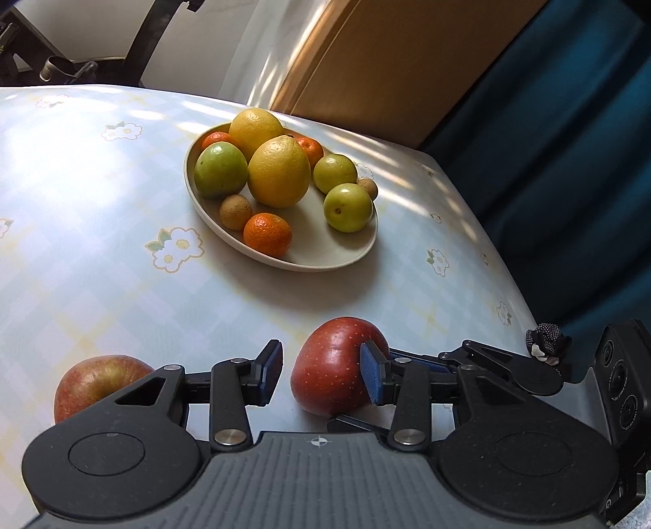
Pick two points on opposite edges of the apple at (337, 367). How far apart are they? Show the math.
Physical size ≈ 5.9 cm
Edge pixels: (317, 414), (359, 318)
Apparent size = √((359 − 317)² + (414 − 318)²) = 105 px
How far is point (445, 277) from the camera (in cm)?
36.4
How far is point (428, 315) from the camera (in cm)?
30.8
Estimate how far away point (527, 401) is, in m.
0.06
